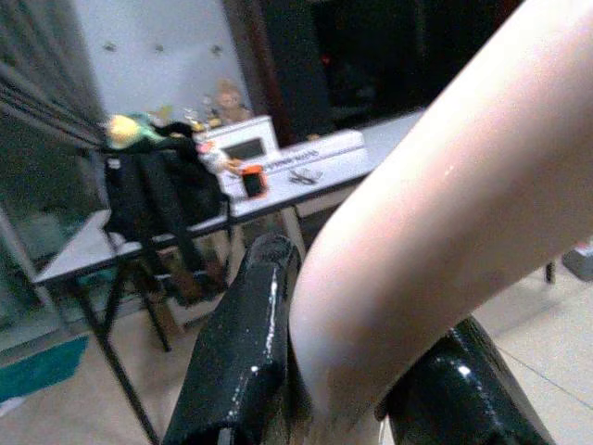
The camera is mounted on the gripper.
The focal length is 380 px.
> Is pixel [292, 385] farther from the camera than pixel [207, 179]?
no
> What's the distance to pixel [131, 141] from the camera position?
approx. 80.6 cm
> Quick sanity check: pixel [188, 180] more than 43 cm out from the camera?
yes
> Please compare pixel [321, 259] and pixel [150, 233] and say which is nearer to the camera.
pixel [321, 259]
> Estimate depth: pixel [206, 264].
approx. 87.0 cm
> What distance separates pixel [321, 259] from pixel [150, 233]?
approx. 83.8 cm
